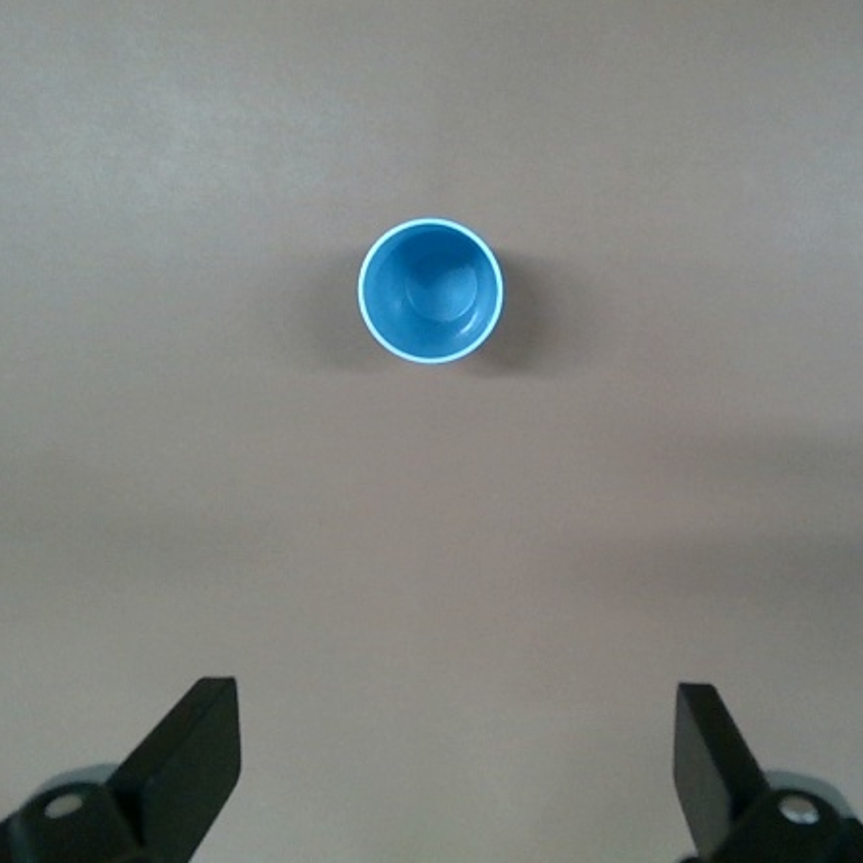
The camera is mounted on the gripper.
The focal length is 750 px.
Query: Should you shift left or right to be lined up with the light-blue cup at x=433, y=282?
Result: Left
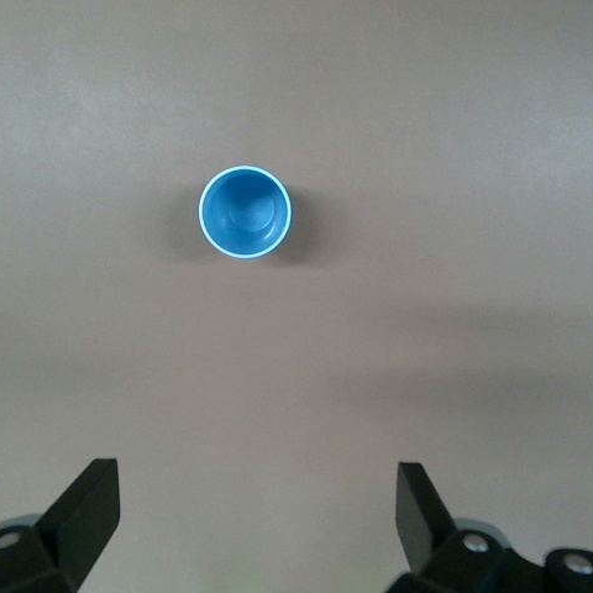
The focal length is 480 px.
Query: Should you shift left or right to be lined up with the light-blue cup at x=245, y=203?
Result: Left
